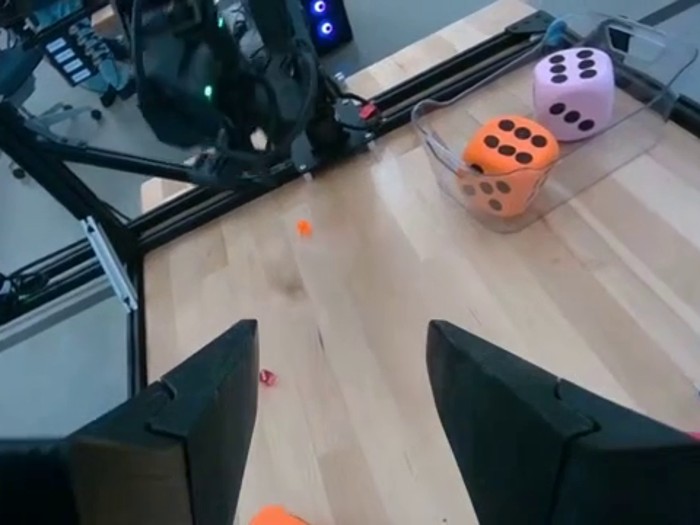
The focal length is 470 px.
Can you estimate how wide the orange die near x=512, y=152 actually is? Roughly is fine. Looks like 9 cm.
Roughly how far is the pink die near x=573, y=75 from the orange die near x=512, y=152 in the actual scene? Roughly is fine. Best guess: 14 cm.
